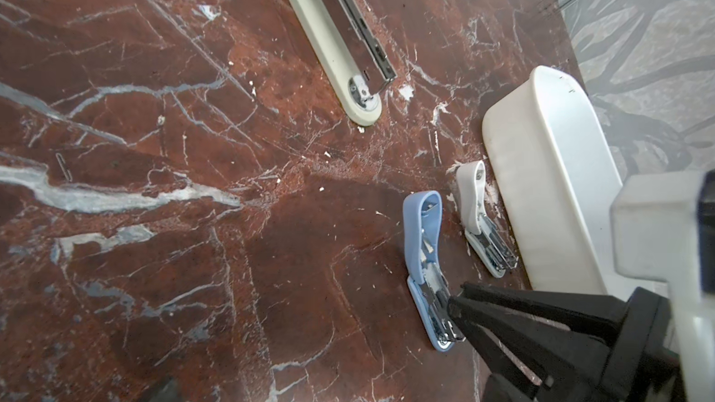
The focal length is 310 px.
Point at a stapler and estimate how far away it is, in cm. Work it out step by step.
Location: (352, 56)
Edges: (309, 40), (361, 14)
Span in pixels = √((361 - 309)² + (40 - 14)²) = 58 px
Real span ≈ 4.0 cm
Depth = focal length · real span / span in pixels = 310 · 4.0 / 58 = 21.4 cm
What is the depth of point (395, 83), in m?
0.277
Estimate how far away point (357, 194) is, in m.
0.221
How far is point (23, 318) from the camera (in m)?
0.116
